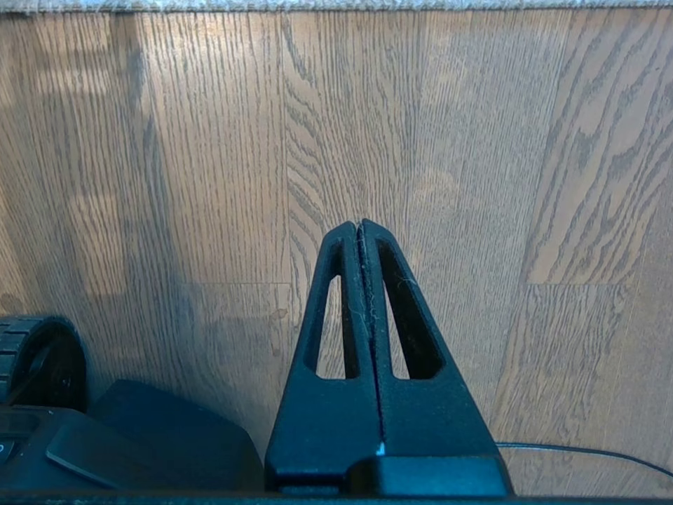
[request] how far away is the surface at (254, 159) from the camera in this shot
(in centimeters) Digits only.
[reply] 44.2
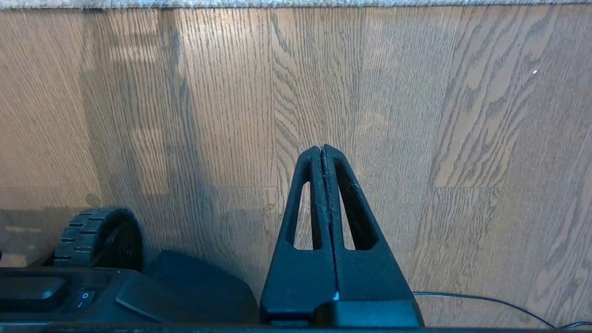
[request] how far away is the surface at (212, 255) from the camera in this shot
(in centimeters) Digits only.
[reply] 56.3
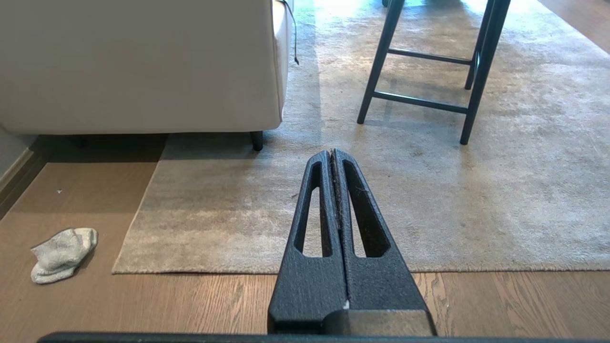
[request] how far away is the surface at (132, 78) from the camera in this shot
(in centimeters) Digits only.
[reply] 79.4
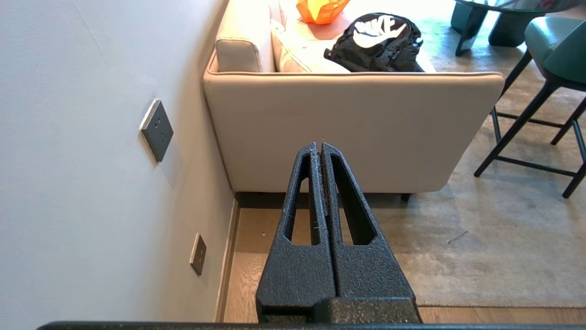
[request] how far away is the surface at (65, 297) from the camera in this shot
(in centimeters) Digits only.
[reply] 33.9
